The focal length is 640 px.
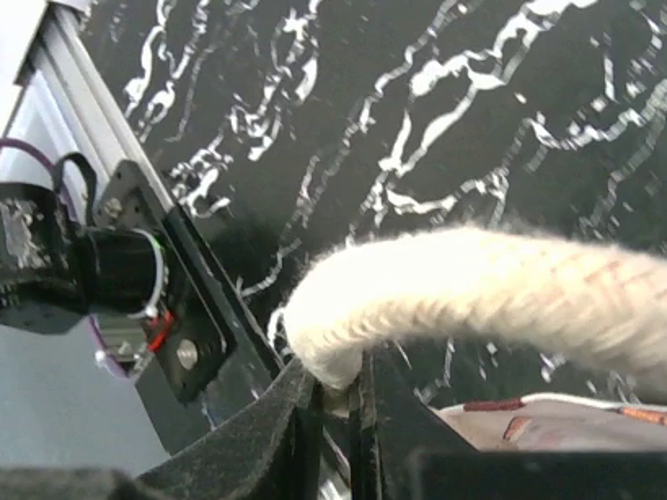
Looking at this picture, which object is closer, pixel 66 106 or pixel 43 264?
pixel 43 264

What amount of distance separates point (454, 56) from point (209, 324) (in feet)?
0.77

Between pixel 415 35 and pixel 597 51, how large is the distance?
4.02 inches

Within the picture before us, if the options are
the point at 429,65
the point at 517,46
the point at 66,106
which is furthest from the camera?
the point at 66,106

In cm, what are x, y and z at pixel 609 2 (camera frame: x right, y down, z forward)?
(11.9, -10.7, 27.4)

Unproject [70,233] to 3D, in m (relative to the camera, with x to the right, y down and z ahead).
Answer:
(-0.165, -0.010, 0.416)

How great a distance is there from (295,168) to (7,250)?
0.17 meters

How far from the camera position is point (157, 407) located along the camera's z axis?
479 mm

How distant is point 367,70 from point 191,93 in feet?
0.54

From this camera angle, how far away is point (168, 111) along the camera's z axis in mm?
495

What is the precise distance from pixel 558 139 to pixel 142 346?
0.35 meters

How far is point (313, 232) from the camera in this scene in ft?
1.26

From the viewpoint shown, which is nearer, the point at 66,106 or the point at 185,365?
the point at 185,365

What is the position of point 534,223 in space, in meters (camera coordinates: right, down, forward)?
(0.092, -0.012, 0.290)

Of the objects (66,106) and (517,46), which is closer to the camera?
(517,46)

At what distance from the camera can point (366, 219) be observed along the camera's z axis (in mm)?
358

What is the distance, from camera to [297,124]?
39.9 centimetres

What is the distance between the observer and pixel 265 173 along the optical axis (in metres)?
0.42

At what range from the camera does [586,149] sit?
276 mm

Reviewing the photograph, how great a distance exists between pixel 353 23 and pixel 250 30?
0.302 feet

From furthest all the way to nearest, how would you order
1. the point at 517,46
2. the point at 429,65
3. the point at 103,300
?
the point at 103,300 > the point at 429,65 > the point at 517,46

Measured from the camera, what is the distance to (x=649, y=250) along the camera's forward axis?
0.26 meters

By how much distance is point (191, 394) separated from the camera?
445 millimetres
